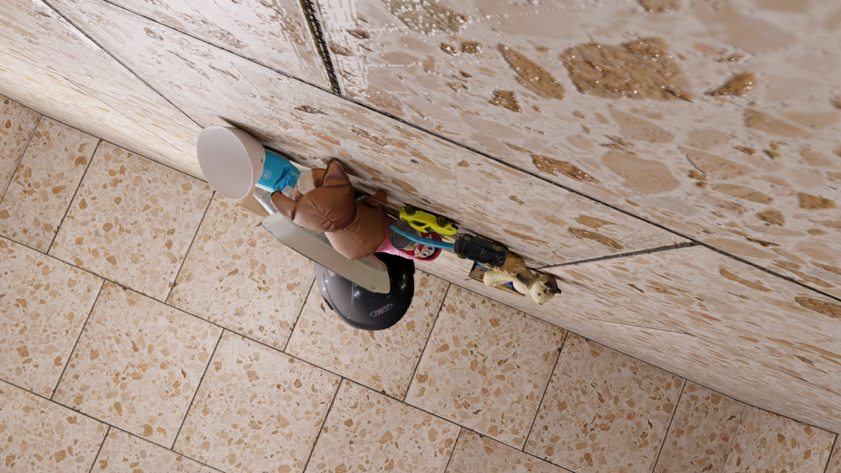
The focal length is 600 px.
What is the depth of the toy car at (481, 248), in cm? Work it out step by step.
Opposite edges: (454, 242), (506, 258)
Actual size parallel to the image plane: about 9.1 cm
Apparent size = sqrt((506 - 454)^2 + (258 - 242)^2) = 54 px
Distance from the camera = focal length * actual size / apparent size = 600 * 9.1 / 54 = 101.1 cm
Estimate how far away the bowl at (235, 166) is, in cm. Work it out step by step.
Opposite edges: (230, 127), (230, 199)
Actual size parallel to the image plane: about 11.1 cm
Apparent size = 199 - 127 = 72 px
Distance from the camera = focal length * actual size / apparent size = 600 * 11.1 / 72 = 92.5 cm
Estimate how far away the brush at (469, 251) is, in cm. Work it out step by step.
Opposite edges: (392, 225), (532, 275)
Actual size parallel to the image plane: about 26.8 cm
Apparent size = sqrt((532 - 392)^2 + (275 - 225)^2) = 149 px
Distance from the camera = focal length * actual size / apparent size = 600 * 26.8 / 149 = 107.9 cm
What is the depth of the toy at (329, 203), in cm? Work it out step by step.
Opposite edges: (275, 191), (369, 255)
Actual size parallel to the image plane: about 17.3 cm
Apparent size = sqrt((369 - 275)^2 + (255 - 191)^2) = 114 px
Distance from the camera = focal length * actual size / apparent size = 600 * 17.3 / 114 = 91.1 cm
